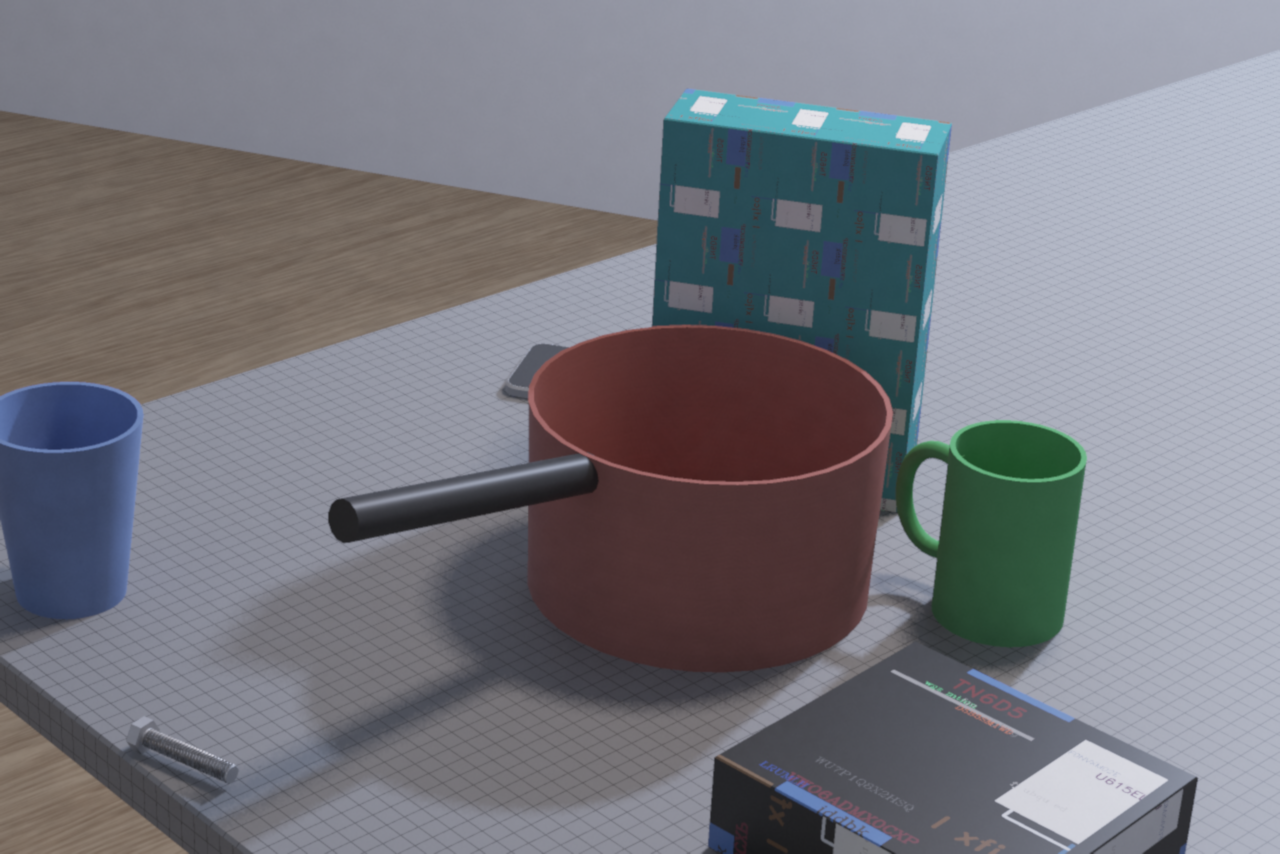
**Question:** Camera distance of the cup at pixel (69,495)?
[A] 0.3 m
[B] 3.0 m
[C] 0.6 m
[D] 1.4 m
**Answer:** D

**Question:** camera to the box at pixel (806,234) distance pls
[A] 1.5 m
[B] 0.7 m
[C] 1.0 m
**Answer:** A

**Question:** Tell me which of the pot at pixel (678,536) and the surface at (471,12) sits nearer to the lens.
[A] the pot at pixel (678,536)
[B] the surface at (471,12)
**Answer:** A

